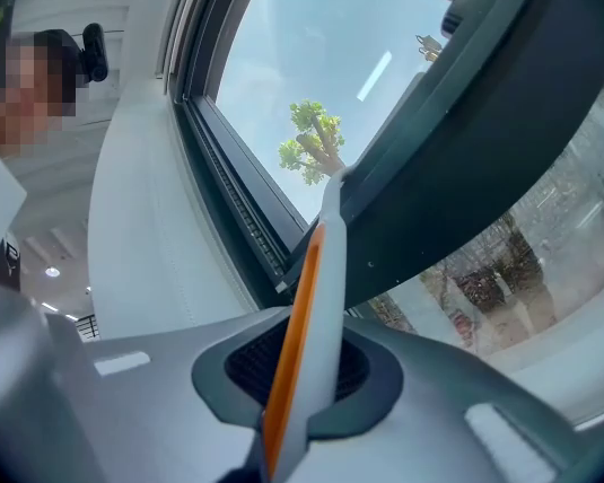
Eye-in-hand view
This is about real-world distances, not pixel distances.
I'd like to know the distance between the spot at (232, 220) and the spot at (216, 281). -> 12 cm
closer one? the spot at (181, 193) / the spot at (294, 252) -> the spot at (294, 252)
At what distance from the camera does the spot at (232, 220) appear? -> 31 cm
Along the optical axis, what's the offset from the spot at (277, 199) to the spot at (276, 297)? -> -6 cm
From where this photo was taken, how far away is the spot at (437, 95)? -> 6 cm
